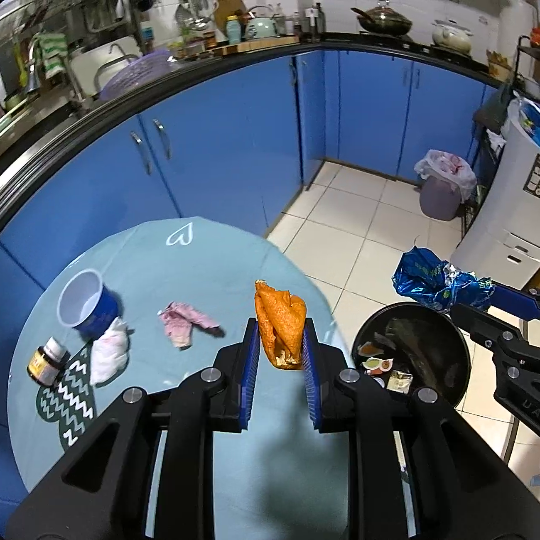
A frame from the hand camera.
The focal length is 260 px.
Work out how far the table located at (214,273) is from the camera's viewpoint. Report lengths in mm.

311 mm.

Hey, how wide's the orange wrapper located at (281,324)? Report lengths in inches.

0.8 in.

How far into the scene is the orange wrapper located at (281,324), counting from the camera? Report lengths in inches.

4.3 in.

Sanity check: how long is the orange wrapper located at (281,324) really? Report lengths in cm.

3.6 cm.

